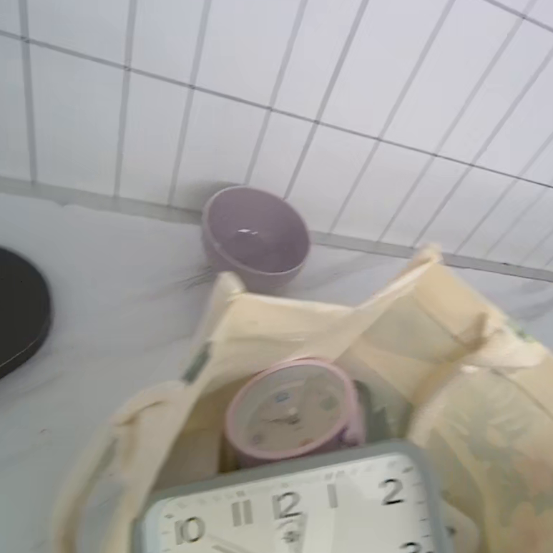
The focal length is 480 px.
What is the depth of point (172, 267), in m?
0.497
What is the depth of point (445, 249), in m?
0.728
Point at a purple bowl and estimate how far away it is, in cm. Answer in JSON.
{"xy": [254, 229], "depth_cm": 54.2}
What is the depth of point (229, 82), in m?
0.471
